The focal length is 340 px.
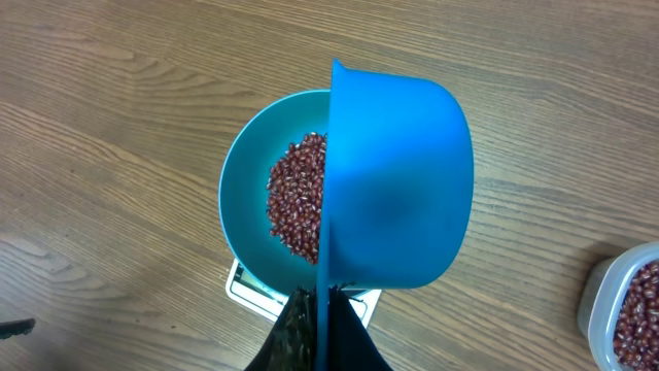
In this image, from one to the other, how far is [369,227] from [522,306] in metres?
0.295

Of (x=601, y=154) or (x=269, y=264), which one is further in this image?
(x=601, y=154)

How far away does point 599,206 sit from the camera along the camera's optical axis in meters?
0.307

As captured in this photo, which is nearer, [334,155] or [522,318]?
[334,155]

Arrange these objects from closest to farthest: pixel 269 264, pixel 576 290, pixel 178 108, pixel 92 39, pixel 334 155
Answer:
pixel 334 155 < pixel 269 264 < pixel 576 290 < pixel 178 108 < pixel 92 39

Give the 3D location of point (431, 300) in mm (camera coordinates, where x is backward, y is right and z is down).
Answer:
(-329, 104, 115)

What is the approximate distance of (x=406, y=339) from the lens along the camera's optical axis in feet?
1.083

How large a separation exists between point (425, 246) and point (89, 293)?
46.4cm

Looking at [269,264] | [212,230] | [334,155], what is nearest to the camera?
[334,155]

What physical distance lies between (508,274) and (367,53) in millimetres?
270

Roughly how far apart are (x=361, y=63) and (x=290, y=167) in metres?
0.148

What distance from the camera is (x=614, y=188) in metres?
0.307

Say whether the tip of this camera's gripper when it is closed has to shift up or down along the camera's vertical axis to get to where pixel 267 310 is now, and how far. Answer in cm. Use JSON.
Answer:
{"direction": "down", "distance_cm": 9.7}

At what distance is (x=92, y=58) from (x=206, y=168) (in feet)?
0.786

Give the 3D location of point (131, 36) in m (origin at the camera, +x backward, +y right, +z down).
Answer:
(-0.440, -0.259, -0.196)

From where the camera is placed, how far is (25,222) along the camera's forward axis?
0.443m

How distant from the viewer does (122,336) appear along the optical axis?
15.58 inches

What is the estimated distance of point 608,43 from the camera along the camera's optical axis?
32.1 centimetres

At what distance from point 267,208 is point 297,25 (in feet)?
0.732

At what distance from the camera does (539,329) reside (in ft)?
1.008

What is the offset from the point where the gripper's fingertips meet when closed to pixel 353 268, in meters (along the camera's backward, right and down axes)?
(-0.007, 0.008, -0.009)

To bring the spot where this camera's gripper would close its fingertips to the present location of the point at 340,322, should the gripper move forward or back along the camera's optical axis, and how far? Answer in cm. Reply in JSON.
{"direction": "back", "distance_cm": 2.4}

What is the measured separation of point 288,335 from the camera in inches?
2.55

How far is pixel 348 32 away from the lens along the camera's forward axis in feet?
1.238

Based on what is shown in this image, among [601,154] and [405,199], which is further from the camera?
[601,154]

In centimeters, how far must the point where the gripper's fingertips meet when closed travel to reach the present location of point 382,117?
5.7

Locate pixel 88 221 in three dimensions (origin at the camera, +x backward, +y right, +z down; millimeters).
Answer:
(-423, -305, 47)
